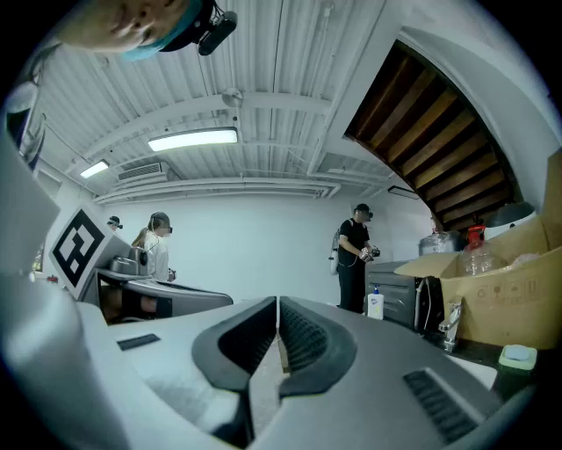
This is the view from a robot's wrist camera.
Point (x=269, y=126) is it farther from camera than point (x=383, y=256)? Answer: nope
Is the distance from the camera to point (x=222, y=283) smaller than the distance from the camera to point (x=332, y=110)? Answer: nope
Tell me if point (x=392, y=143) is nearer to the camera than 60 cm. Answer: nope
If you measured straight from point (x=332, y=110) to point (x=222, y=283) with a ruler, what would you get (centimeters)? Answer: about 275 cm
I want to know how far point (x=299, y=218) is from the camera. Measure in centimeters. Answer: about 243 cm
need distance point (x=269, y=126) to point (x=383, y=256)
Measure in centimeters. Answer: about 322 cm
